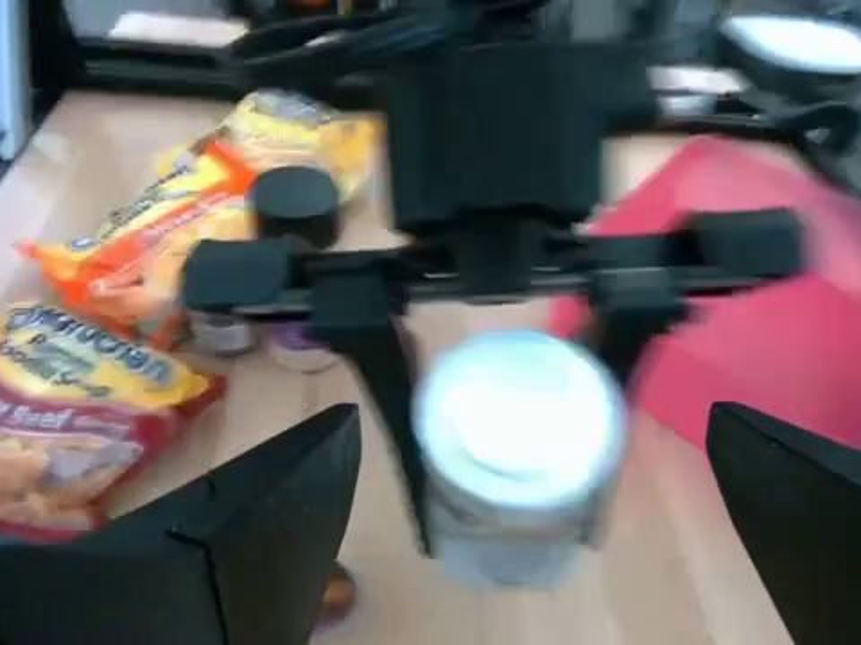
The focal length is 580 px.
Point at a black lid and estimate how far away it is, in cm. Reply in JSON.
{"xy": [296, 196], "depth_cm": 27.5}
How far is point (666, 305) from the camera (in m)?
0.159
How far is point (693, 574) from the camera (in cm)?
29.1
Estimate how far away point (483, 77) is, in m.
0.117
